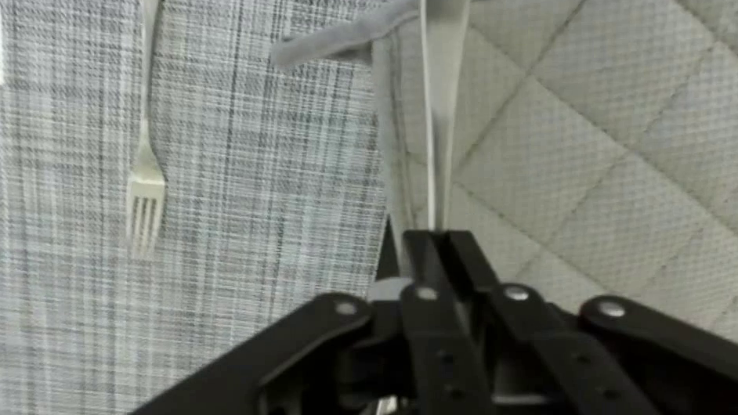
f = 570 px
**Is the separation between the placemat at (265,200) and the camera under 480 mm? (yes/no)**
Yes

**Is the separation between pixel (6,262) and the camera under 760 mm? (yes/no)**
Yes

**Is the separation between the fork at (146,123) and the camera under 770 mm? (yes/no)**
Yes

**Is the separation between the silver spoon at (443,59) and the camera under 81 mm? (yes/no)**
No

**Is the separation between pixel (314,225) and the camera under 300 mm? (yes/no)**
No

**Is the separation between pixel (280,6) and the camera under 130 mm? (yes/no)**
No

